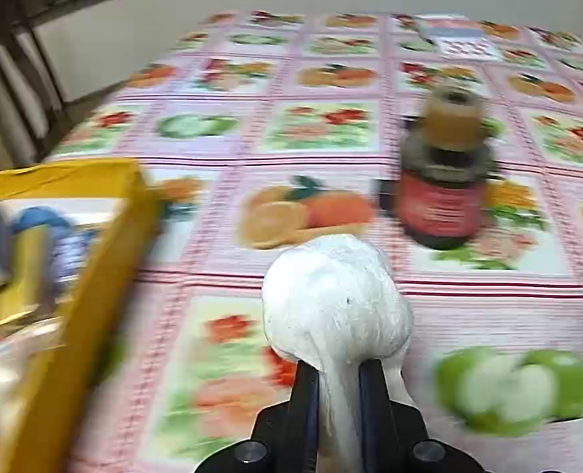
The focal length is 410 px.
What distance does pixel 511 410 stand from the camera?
155 mm

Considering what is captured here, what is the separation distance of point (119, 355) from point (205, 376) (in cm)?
5.5

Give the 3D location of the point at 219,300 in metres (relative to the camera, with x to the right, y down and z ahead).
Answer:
(-0.041, 0.035, 0.227)

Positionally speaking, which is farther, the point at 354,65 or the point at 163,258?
the point at 354,65

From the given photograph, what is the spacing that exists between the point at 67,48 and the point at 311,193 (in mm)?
1673

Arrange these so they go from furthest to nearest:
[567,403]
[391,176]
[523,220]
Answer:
[391,176] > [523,220] > [567,403]

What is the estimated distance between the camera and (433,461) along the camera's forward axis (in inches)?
2.70

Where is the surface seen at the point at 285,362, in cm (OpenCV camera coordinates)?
(-0.4, 6.1, 19.3)

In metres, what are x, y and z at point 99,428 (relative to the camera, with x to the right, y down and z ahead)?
(-0.098, 0.092, 0.172)

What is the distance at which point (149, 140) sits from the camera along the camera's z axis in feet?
1.214

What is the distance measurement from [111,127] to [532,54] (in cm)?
56.8

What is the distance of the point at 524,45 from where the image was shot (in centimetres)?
51.9

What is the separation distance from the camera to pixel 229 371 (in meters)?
0.192

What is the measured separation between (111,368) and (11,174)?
0.676 feet

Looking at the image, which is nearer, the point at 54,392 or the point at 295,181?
the point at 54,392

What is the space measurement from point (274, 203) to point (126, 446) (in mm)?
183

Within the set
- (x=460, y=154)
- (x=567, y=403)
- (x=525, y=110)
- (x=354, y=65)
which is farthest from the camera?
(x=354, y=65)

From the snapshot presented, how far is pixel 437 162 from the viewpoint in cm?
20.3

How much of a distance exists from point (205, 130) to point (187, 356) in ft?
0.775

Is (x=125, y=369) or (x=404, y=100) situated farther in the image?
(x=404, y=100)

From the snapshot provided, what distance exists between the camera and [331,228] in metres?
0.259

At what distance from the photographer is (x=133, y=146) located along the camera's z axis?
362 millimetres

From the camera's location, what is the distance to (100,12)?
4.313ft
